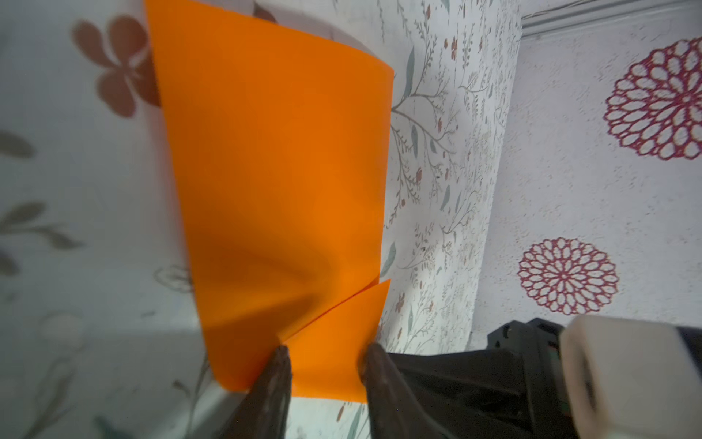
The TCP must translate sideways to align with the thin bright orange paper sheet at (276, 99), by 16 mm to the left.
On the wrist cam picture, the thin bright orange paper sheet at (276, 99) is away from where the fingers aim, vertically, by 84 mm up.
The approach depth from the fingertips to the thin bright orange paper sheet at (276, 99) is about 22 mm.
